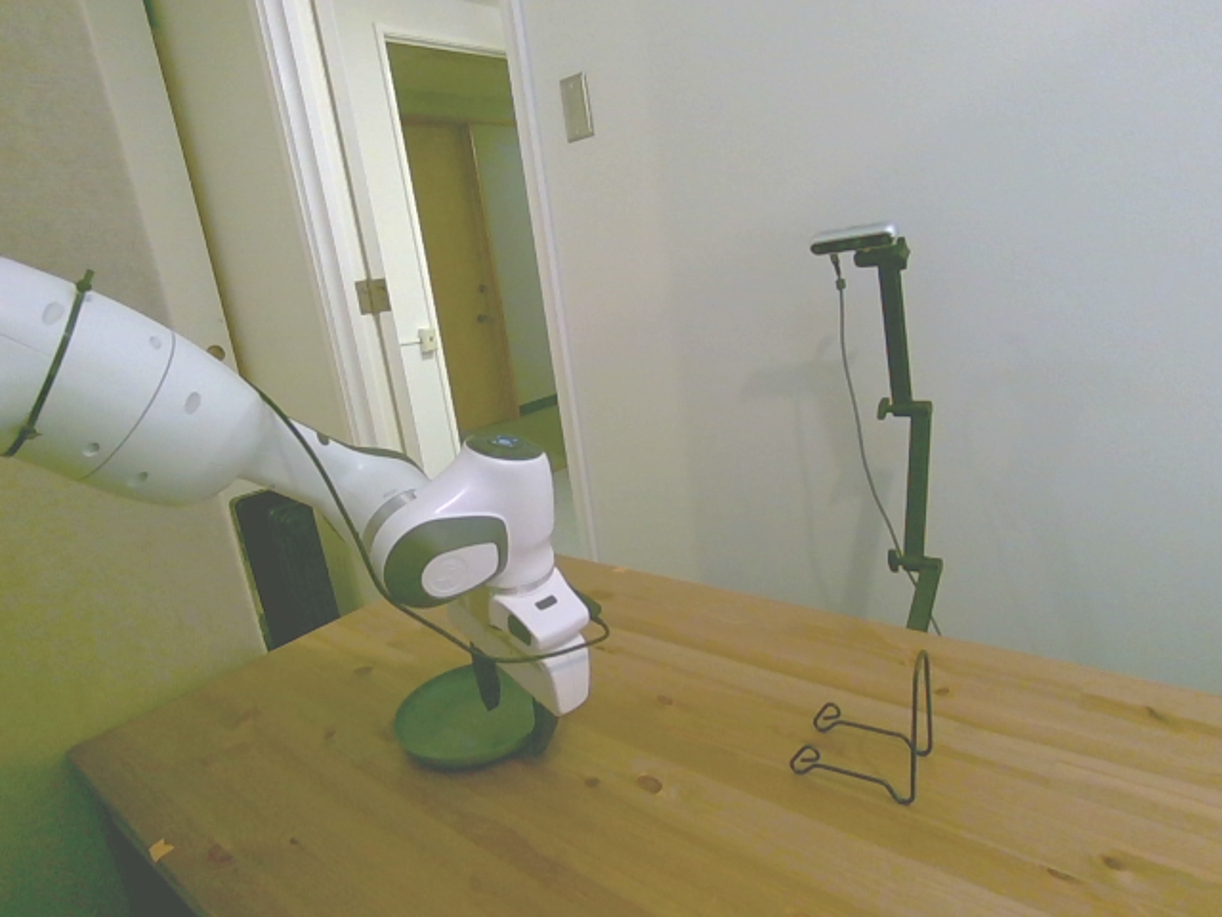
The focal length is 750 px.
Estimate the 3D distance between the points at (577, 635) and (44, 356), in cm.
46.9
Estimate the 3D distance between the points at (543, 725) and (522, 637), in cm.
13.1
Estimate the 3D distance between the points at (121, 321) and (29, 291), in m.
0.045
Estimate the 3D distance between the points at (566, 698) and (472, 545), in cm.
18.7
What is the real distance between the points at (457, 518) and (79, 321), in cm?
29.6
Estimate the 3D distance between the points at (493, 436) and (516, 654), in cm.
22.1
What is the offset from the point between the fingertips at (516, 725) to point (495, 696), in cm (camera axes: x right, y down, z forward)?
-2.6, -2.5, 2.0
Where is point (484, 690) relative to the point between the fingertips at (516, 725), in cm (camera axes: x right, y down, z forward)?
-3.8, -3.5, 1.0
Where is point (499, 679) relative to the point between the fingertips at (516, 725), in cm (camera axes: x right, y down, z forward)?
-2.1, -4.6, 1.4
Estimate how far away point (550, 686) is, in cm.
70.9
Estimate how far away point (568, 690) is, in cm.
70.2
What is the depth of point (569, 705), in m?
0.710
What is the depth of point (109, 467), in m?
0.446
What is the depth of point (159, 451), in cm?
44.9
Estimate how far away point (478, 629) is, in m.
0.789
